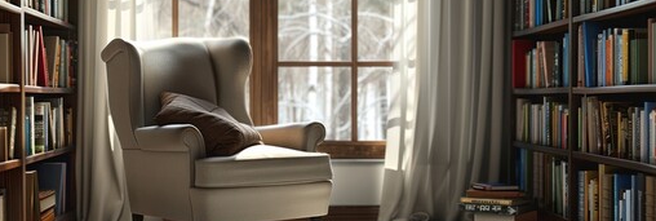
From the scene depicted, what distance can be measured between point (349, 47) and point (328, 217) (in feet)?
3.08

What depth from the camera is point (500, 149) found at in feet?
16.8

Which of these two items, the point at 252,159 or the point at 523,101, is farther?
the point at 523,101

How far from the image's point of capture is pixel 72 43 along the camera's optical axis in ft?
15.9

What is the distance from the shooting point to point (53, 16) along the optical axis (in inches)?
180

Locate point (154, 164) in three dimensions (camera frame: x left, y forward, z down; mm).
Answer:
(780, 4299, 244)

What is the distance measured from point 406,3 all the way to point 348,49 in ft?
1.42

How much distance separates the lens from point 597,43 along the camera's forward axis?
4101 mm

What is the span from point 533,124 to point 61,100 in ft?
7.63

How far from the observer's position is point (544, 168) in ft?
15.4

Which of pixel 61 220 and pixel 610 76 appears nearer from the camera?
pixel 610 76

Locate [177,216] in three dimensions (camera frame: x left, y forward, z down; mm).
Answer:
(660, 4199, 465)

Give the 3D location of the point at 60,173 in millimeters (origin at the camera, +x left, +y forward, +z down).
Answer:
(1298, 4625, 307)

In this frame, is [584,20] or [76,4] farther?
[76,4]

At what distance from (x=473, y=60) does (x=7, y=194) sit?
2.50 metres

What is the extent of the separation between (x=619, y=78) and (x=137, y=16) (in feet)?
7.99

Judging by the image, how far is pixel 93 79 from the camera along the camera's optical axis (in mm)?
4900

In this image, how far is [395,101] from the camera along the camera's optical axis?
5.09 meters

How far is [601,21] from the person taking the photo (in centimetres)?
415

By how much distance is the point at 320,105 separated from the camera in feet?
17.4

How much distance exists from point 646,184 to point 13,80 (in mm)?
2461
